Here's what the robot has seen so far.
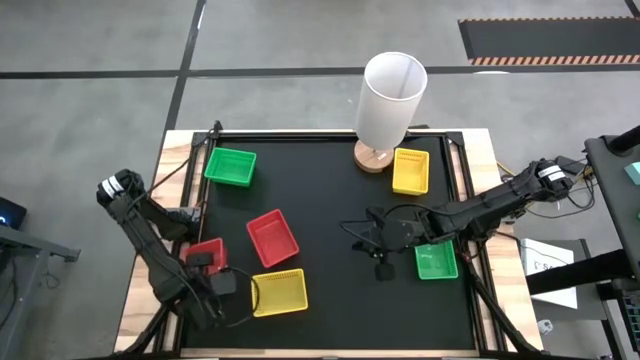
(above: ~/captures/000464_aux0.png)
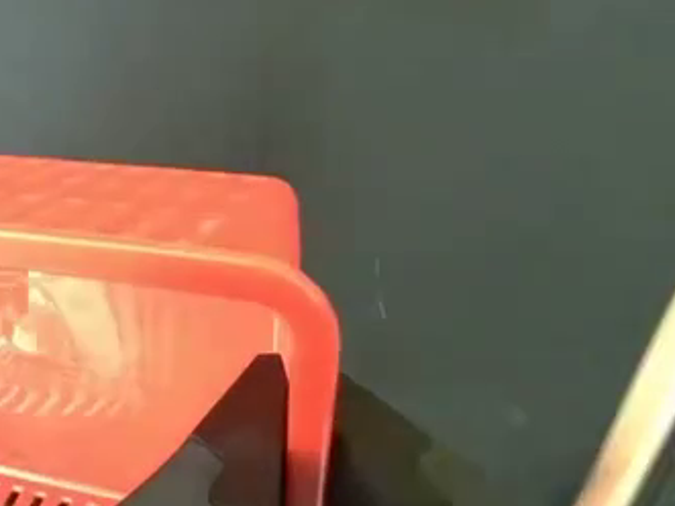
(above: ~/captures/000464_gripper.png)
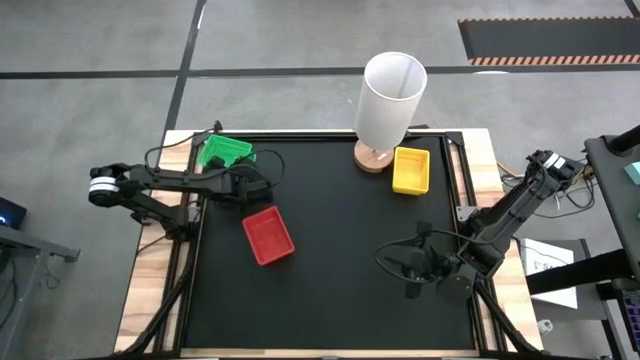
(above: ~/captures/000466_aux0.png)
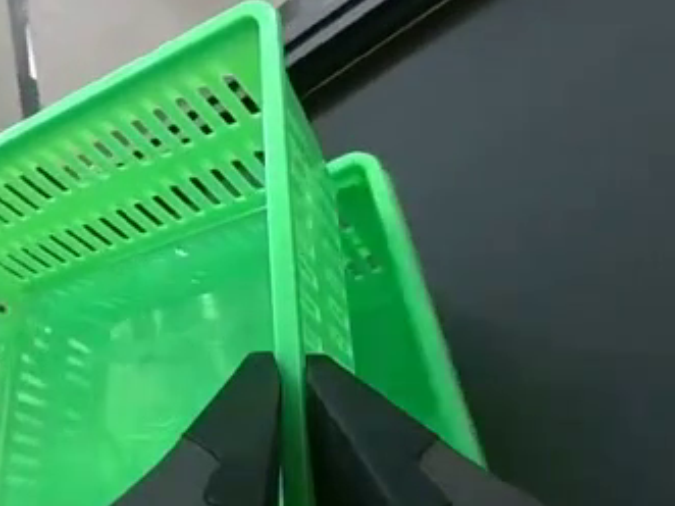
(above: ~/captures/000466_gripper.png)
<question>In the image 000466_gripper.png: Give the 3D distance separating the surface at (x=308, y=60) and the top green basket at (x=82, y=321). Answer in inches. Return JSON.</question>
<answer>{"value_in": 7.2}</answer>
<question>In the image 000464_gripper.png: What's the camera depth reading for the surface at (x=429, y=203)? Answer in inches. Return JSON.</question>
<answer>{"value_in": 9.4}</answer>
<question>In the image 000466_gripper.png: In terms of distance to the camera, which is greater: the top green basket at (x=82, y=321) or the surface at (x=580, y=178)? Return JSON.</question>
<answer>{"value": "surface at (x=580, y=178)"}</answer>
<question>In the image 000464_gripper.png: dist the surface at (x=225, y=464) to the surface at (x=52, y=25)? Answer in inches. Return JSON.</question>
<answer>{"value_in": 7.3}</answer>
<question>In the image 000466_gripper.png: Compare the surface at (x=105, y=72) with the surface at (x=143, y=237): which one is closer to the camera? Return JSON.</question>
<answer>{"value": "surface at (x=143, y=237)"}</answer>
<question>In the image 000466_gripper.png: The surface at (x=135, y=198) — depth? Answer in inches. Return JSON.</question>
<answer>{"value_in": 6.9}</answer>
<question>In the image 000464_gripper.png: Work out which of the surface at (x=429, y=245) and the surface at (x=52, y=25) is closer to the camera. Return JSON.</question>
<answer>{"value": "surface at (x=52, y=25)"}</answer>
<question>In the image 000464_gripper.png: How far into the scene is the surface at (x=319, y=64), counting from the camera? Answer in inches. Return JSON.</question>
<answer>{"value_in": 8.6}</answer>
